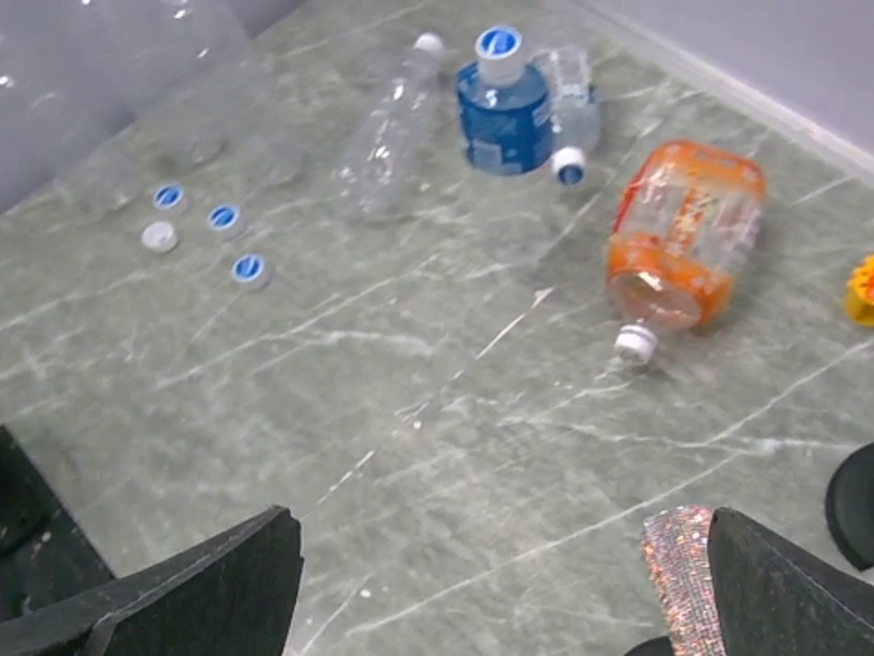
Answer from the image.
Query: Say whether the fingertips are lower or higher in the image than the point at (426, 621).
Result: In the image, the fingertips appear higher than the point at (426, 621).
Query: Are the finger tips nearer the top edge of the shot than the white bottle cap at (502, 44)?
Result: No.
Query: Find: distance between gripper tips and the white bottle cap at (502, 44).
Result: About 16.7 inches from the white bottle cap at (502, 44).
